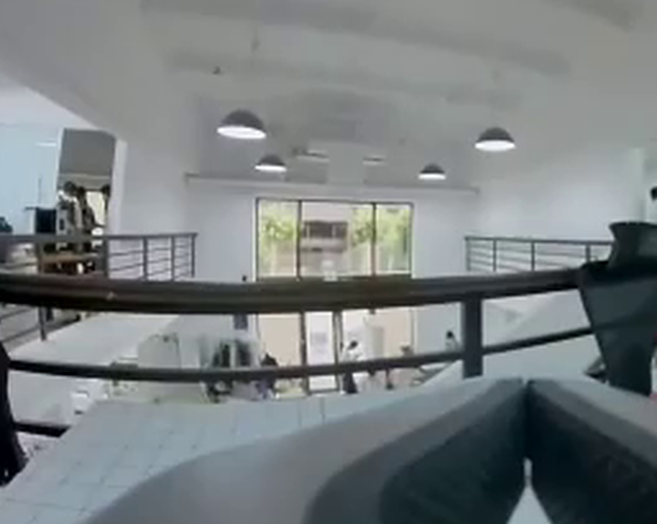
What distance is the black railing seen at <203, 295> from the camera at? I need it in millimeters.
Answer:
1044 millimetres
Looking at this photo, what's the depth of the point at <262, 302>? I need it in millimeters.
Answer:
1044 millimetres
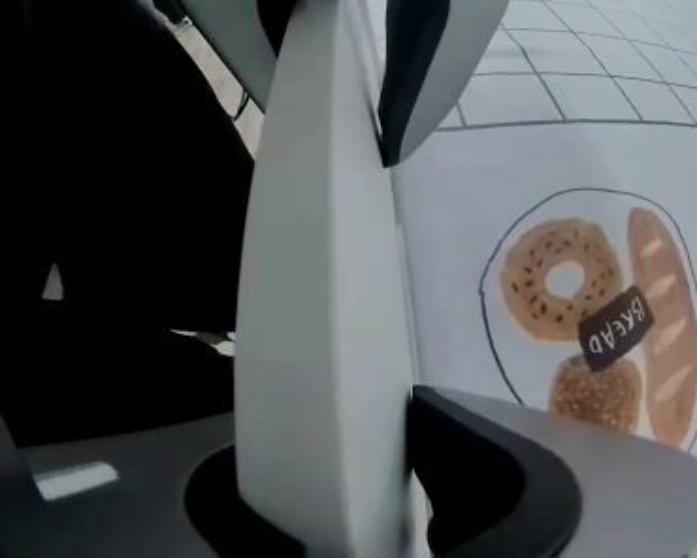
What distance is the panel seen at <332, 323> from the camera at? I need it in millimeters.
Answer:
51 millimetres
Looking at this photo, what's the depth of the point at <509, 138>? I need it in millimeters.
Answer:
135 millimetres
